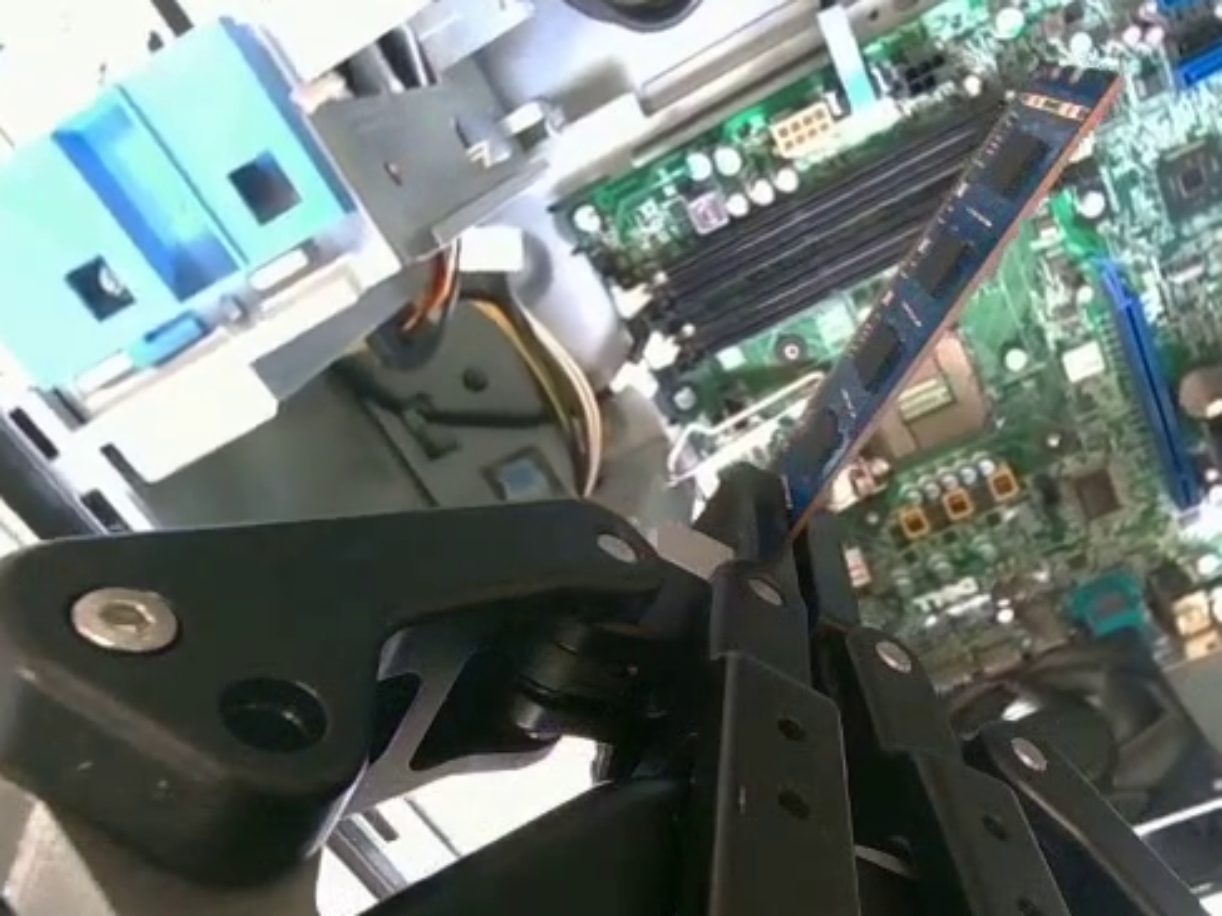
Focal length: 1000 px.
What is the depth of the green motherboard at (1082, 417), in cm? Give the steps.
Physical size ≈ 25.2 cm
Edge pixels: (914, 16), (1182, 654)
Size in pixels = √((1182 - 914)² + (654 - 16)²) = 692 px
Distance = focal length × physical size / size in pixels = 1000 × 25.2 / 692 = 36.4 cm
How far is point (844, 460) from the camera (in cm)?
14.8
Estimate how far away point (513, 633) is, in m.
0.10
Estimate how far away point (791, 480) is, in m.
0.15
